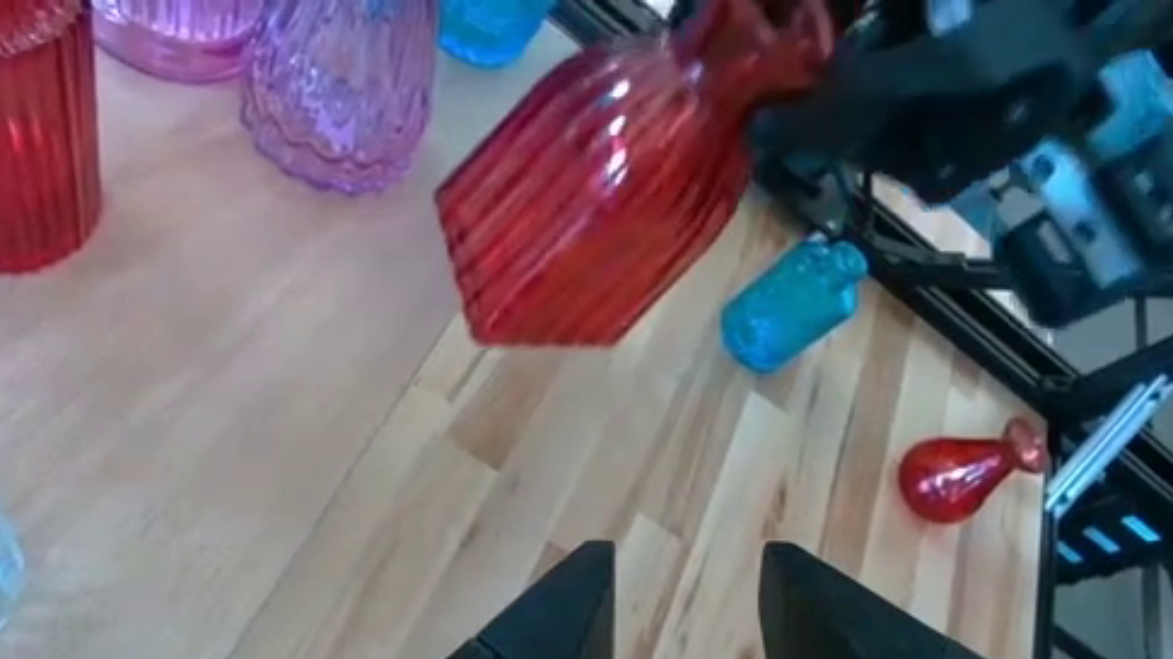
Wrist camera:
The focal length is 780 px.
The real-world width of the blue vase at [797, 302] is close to 5.8 cm.
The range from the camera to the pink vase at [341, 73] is 26.5 cm.
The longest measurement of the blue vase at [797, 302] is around 11.5 cm.
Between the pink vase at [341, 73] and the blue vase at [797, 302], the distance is 34.9 cm.
